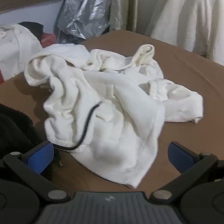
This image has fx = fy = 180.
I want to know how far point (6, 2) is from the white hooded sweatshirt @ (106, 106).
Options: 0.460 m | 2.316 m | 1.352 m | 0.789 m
0.789 m
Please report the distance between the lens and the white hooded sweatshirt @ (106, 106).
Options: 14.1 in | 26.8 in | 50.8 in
14.1 in
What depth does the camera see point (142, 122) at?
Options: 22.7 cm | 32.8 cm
32.8 cm
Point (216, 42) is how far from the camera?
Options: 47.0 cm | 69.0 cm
69.0 cm
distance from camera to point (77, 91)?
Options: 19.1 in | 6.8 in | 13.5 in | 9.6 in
13.5 in
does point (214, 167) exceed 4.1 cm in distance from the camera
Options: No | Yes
Yes
